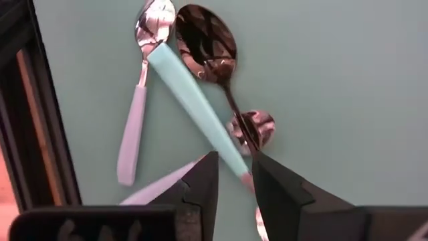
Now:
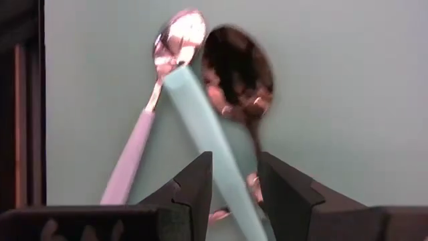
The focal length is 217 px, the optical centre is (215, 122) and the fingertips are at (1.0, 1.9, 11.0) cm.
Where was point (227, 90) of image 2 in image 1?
[198, 56]
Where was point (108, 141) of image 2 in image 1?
[113, 118]
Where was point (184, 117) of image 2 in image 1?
[170, 85]
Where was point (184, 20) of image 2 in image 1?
[157, 4]
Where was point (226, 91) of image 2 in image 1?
[198, 58]
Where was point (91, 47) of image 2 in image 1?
[82, 39]
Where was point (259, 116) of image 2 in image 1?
[229, 76]
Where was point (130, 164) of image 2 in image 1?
[134, 136]
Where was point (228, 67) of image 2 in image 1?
[196, 38]
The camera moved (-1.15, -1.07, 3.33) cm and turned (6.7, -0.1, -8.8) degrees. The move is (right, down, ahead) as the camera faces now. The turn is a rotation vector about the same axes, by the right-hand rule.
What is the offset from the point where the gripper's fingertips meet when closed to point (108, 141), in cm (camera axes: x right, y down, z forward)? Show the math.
Same point in image 1: (113, 118)
Lens distortion: small, but the point shifts too little to triangulate reliably
Depth ≈ 16.1 cm
Right of the camera = (x - centre x) · depth / focal length = (108 - 215) · 16.1 / 217 = -7.9 cm
Down from the camera = (y - centre y) · depth / focal length = (141 - 122) · 16.1 / 217 = 1.4 cm
From the fingertips = (right, down, depth) - fingertips = (-7.9, 1.4, 16.1) - (1.0, 1.9, 11.0) = (-8.9, -0.5, 5.1) cm
Between the fingers? no
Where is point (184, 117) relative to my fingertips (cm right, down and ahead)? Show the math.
Same point in image 1: (170, 85)
Lens distortion: small
Corrected for the turn = (170, 85) rotated by (-6.7, 0.1, 8.8) degrees = (175, 104)
Shift in y = 104 - 117 = -13 px
Pixels from centre = 104 - 122 = -18 px
Depth = (focal length · move down - pixels from centre · move ahead) / shift = (217 · (-1.07) - (-18) · 3.33) / (-13) = (-232.19 - (-59.94)) / (-13) = -172.25 / (-13) = 13.2 cm
Right of the camera = (x - centre x) · depth / focal length = (184 - 215) · 13.2 / 217 = -1.9 cm
Down from the camera = (y - centre y) · depth / focal length = (117 - 122) · 13.2 / 217 = -0.3 cm
From the fingertips = (right, down, depth) - fingertips = (-1.9, -0.3, 13.2) - (1.0, 1.9, 11.0) = (-2.9, -2.2, 2.2) cm
Between the fingers? no
